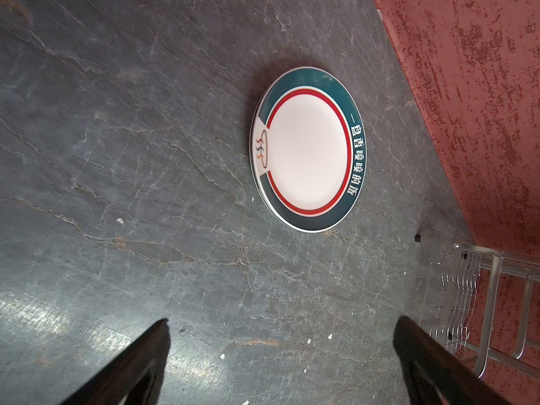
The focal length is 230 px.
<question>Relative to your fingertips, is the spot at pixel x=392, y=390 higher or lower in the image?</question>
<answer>lower</answer>
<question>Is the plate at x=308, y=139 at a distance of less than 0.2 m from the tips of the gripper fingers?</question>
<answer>nope</answer>
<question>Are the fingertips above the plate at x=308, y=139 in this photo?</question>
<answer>nope</answer>
